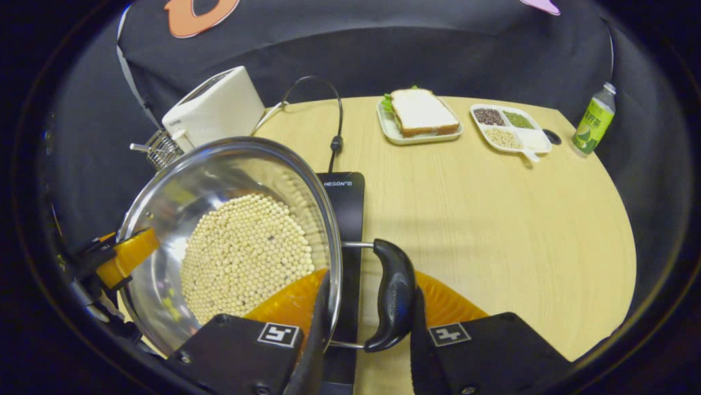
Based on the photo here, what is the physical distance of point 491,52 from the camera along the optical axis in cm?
38.6

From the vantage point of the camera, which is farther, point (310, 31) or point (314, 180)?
point (310, 31)

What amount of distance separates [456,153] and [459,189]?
86mm

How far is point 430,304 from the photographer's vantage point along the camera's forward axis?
9.0cm

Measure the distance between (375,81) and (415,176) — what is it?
1.306ft

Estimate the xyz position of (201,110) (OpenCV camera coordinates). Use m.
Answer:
(-0.262, -0.164, 0.285)

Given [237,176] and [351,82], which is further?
[351,82]

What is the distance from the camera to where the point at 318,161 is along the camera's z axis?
0.369m

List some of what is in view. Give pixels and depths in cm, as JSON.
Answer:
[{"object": "induction cooktop", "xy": [344, 205], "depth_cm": 24.1}]

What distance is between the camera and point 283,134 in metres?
0.434

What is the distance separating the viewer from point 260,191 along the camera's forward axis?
22.4cm

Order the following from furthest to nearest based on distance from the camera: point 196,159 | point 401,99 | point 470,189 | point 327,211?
point 401,99 → point 470,189 → point 196,159 → point 327,211

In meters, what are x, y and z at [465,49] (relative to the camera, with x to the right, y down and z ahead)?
(0.310, -0.458, 0.401)

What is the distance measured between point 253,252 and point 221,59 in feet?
2.114

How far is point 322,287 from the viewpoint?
0.360ft

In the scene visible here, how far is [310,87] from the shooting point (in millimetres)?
504

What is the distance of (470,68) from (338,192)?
1.893 feet

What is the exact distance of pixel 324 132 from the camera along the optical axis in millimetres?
414
